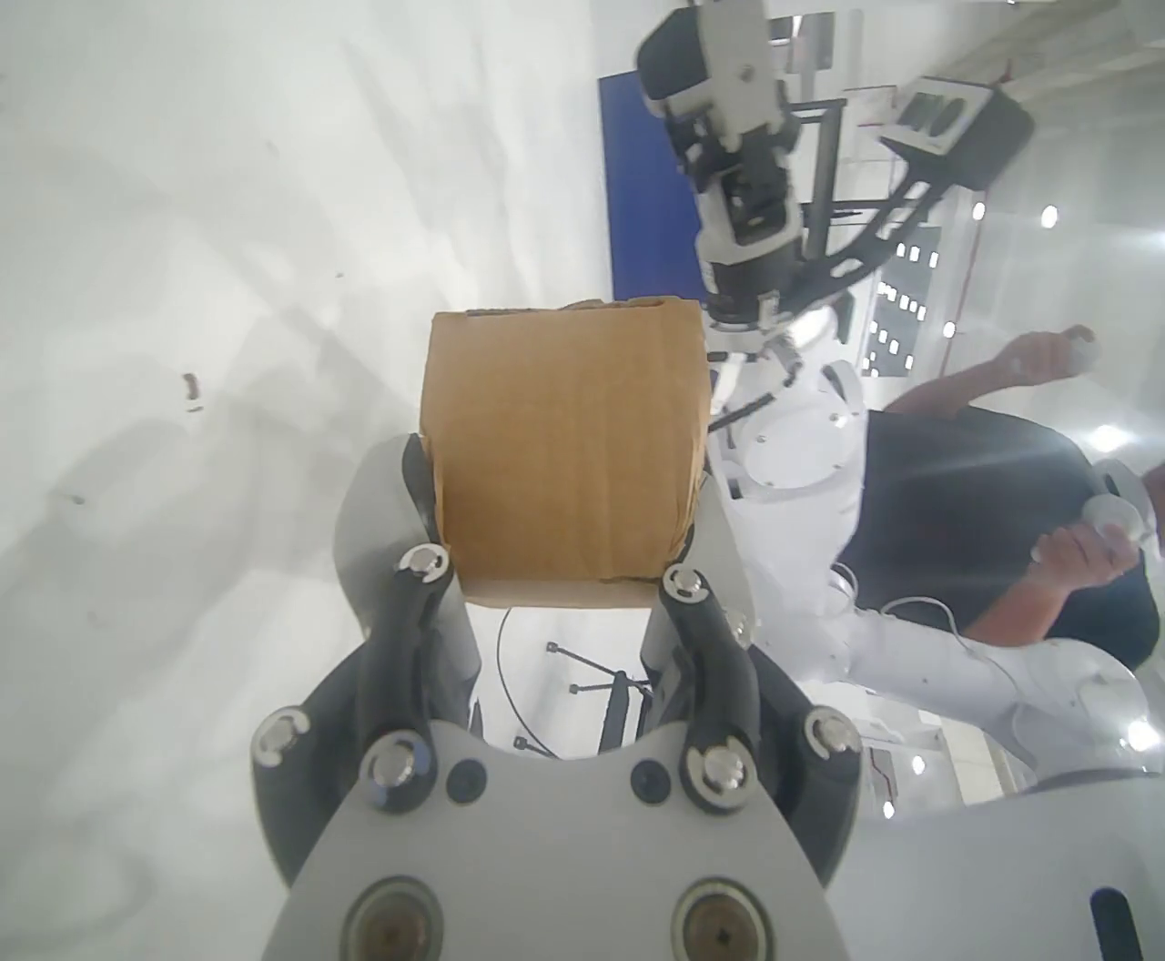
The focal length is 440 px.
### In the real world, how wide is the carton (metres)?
0.074 meters

